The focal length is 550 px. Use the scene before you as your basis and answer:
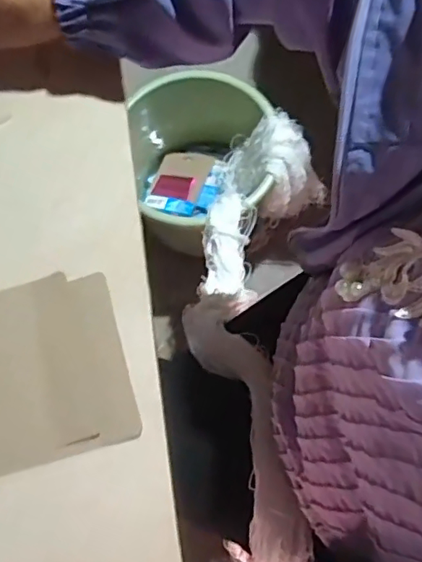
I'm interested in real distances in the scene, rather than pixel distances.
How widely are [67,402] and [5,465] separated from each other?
0.173 feet

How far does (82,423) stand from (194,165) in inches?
35.73

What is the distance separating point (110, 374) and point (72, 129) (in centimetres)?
18.8

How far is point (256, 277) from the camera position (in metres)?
1.16

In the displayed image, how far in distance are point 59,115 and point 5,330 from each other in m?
0.17

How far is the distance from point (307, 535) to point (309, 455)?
14.5cm

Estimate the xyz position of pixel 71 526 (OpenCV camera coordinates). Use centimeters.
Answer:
(-8.5, 14.9, 33.6)

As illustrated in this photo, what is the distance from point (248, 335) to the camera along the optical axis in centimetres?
60.8

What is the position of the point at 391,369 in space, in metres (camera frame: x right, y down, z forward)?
(0.083, 0.041, 0.259)

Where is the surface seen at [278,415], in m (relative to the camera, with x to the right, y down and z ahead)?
(0.056, 0.114, 0.470)

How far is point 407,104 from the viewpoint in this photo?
0.28 metres

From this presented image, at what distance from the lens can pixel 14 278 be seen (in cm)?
38.2

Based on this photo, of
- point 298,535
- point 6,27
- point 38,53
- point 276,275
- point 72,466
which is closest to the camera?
point 72,466

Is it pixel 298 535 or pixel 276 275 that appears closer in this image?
pixel 298 535

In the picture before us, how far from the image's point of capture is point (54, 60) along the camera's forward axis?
0.46 metres

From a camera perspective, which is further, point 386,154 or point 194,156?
point 194,156

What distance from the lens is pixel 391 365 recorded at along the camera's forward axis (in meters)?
0.26

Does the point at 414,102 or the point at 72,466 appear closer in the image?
the point at 414,102

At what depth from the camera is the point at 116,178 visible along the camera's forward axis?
0.40 m

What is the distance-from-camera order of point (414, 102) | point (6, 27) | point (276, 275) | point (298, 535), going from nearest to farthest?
1. point (414, 102)
2. point (6, 27)
3. point (298, 535)
4. point (276, 275)

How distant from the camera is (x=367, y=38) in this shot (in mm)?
287

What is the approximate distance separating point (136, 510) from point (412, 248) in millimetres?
224

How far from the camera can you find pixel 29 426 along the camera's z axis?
0.35m
